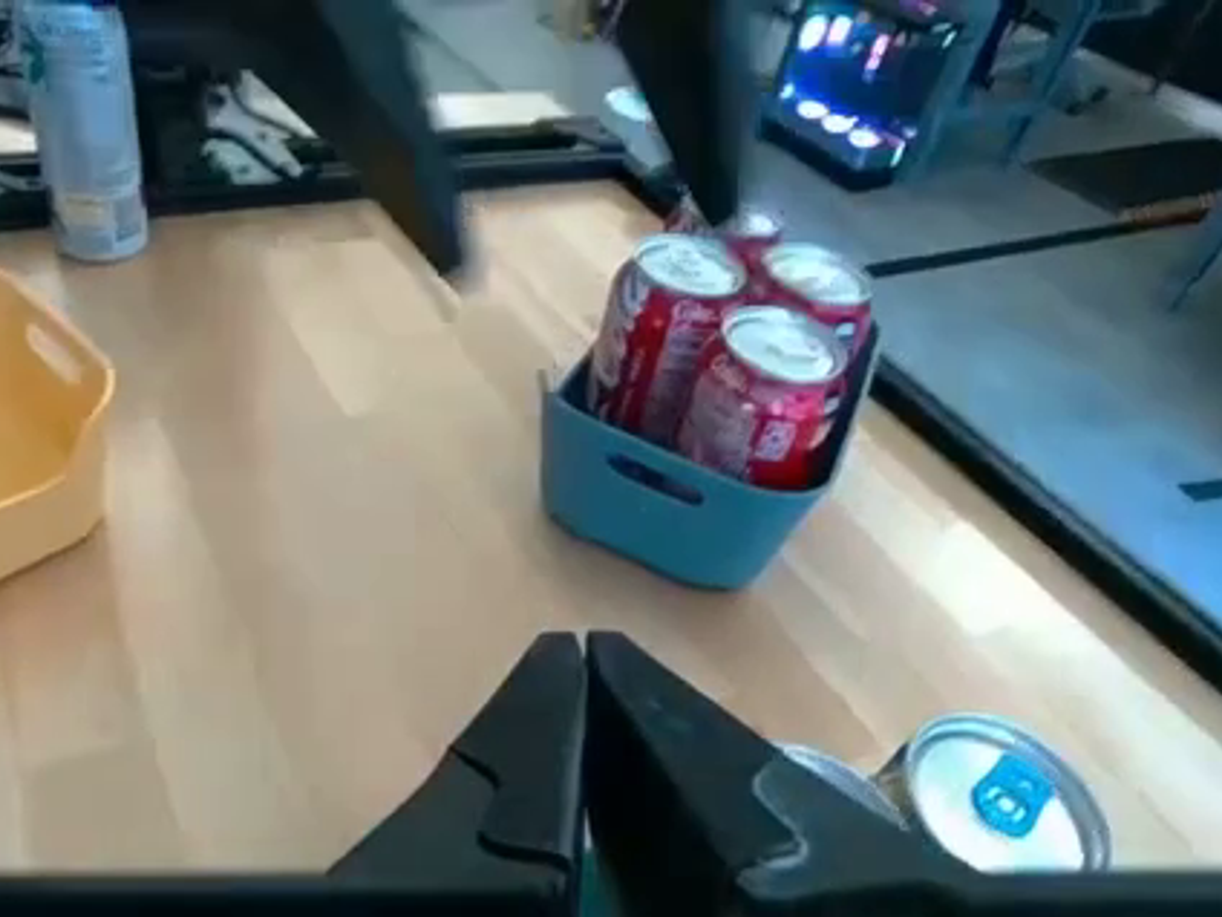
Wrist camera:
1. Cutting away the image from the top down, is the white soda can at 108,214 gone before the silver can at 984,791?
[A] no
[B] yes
[B]
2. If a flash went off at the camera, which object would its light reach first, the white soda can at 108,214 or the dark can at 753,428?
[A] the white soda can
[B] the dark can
[B]
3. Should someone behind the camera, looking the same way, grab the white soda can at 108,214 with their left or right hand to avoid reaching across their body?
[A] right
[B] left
[B]
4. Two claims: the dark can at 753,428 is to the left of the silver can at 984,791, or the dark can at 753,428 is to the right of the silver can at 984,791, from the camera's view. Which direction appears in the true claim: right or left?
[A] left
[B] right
[A]
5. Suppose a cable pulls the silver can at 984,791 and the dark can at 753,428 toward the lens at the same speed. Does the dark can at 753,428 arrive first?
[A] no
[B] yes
[A]
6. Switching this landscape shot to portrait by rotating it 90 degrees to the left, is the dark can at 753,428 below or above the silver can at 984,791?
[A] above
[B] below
[B]
